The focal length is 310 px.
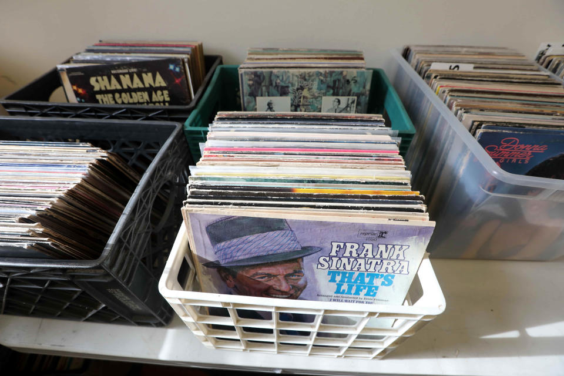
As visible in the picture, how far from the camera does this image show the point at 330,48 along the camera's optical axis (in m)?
0.89

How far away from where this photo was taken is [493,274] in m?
0.73

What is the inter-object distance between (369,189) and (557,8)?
0.82 meters

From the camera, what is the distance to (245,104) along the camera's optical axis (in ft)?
2.54

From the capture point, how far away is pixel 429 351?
0.62 meters

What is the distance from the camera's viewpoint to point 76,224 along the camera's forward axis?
1.83 feet

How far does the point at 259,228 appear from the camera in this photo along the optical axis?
46 centimetres

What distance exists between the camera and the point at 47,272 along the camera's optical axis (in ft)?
1.48

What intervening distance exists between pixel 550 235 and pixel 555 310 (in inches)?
7.0

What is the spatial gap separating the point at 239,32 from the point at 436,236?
75 centimetres

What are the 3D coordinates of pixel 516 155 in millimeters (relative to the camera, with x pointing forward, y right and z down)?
(618, 475, -65)

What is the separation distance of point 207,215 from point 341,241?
0.21 m

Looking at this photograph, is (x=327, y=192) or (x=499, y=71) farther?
(x=499, y=71)

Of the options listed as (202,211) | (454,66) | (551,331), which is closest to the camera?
(202,211)

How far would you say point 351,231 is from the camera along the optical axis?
0.45 meters

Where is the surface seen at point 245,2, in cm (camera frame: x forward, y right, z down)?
(81, -10, -49)

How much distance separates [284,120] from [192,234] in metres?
0.29

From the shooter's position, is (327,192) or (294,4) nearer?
(327,192)

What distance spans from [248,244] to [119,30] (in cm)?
80

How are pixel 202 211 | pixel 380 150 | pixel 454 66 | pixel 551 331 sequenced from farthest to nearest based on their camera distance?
pixel 454 66
pixel 551 331
pixel 380 150
pixel 202 211

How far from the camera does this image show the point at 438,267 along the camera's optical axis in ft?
2.45

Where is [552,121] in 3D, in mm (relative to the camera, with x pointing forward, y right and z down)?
(596, 528, -130)

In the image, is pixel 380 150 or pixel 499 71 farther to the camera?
pixel 499 71
